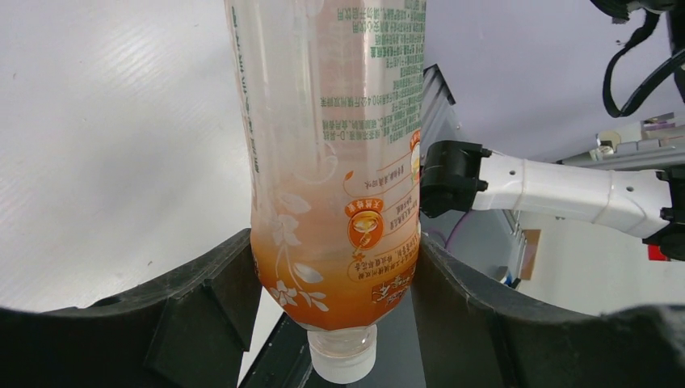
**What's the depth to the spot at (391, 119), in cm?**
8.9 cm or so.

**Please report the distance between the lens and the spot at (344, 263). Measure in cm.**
Depth: 9.9 cm.

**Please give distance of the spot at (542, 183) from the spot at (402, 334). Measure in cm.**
Around 29.3 cm.

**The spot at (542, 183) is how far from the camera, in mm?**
Somewhere near 389 mm.

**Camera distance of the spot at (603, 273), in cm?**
About 226.9 cm.

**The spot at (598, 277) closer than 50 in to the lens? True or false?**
False

